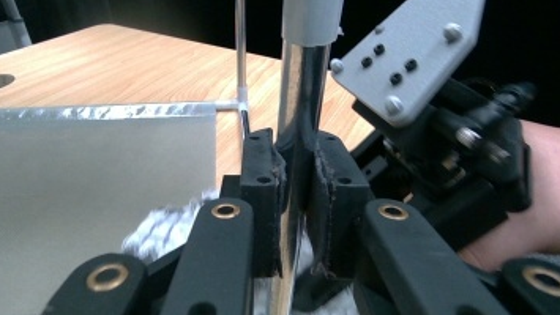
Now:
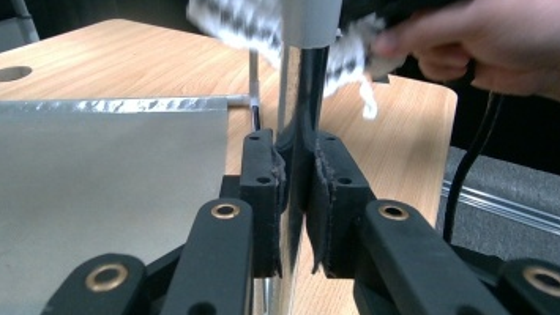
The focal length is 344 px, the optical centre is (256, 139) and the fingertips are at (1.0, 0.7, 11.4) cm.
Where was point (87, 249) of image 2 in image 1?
[76, 259]
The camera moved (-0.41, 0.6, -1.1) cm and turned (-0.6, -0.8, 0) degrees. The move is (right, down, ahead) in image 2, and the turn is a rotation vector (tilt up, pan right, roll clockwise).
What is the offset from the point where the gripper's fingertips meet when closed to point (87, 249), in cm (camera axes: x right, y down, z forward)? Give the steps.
Same point in image 1: (76, 259)
Lens distortion: small
With the camera's turn undone = (76, 259) rotated by (0.6, 0.8, 0) degrees = (83, 254)
Parallax in y = 254 - 249 = 5 px, too small to triangulate
Depth by eye ≈ 22.5 cm
Right of the camera = (x - centre x) × depth / focal length = (87 - 256) × 22.5 / 344 = -11.1 cm
Down from the camera = (y - centre y) × depth / focal length = (249 - 139) × 22.5 / 344 = 7.2 cm
From the fingertips = (right, down, depth) - fingertips = (-11.1, 7.2, 22.5) - (1.0, 0.7, 11.4) = (-12.1, 6.5, 11.1) cm
Would the fingertips close on that exact spot? no
